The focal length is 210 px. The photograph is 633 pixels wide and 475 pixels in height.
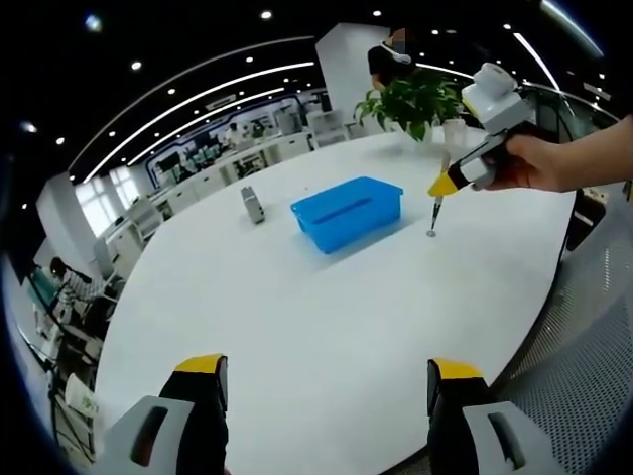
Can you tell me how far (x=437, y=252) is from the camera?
0.26 metres

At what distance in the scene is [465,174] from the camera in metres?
0.20

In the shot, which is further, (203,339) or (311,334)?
(203,339)

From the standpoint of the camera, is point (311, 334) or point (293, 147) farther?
point (293, 147)

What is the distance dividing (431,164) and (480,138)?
2.225ft

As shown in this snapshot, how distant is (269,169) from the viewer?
3.281ft

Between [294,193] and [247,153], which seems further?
[247,153]

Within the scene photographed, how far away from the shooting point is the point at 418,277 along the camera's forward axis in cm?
23.8

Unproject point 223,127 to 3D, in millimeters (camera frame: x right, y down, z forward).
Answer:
(-2443, -2894, 4639)

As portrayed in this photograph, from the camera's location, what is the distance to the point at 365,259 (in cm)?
29.3

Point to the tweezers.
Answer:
(435,208)

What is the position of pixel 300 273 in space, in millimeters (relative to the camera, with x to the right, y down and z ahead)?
(-23, 52, 305)

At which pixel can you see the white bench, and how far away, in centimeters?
(298, 328), 22.8 centimeters

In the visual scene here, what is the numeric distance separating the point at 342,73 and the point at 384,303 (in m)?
3.71

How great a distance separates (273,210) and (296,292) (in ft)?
1.02

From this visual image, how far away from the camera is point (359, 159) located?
73.7cm

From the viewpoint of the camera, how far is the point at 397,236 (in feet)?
1.03

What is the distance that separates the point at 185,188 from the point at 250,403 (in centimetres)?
275.4

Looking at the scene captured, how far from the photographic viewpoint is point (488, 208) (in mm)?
312
